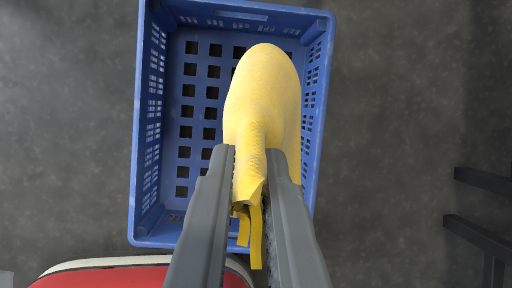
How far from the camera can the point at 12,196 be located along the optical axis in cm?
65.2

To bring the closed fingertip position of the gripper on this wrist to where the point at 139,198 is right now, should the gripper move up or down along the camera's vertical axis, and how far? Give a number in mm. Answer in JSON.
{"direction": "down", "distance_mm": 82}

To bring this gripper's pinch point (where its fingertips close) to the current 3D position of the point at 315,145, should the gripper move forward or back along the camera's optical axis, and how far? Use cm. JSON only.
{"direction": "forward", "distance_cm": 34.0}

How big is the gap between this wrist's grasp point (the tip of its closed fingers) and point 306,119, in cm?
43.6

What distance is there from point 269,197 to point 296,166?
130mm

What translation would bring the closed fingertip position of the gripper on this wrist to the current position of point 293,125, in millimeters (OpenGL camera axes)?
(33, 23, -70)

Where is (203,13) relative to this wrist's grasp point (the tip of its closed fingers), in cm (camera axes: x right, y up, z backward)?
(-8.4, 22.8, -35.7)

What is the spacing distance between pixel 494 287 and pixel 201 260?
717 millimetres

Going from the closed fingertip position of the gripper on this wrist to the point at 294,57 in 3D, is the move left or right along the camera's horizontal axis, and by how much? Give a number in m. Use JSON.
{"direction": "right", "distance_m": 0.083}

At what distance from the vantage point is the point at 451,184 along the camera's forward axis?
0.706 metres

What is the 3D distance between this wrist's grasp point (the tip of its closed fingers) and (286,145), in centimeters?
5.4

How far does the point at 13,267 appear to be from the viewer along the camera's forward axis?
26.38 inches

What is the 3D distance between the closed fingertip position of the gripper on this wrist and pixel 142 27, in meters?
0.387

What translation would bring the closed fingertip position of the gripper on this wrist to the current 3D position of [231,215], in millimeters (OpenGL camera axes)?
(-15, -47, -77)

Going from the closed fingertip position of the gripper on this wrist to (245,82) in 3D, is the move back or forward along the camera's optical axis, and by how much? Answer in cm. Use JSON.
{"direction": "forward", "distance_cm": 4.1}

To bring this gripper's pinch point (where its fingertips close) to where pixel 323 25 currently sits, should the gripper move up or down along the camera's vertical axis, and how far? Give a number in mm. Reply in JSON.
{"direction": "up", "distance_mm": 198}

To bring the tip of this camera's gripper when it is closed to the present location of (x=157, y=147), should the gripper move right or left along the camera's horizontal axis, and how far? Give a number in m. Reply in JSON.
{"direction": "left", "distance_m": 0.192}

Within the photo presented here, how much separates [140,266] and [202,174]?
0.211m

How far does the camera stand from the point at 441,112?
26.96 inches

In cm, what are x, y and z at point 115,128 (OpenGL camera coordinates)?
(-29.2, 3.2, -64.8)
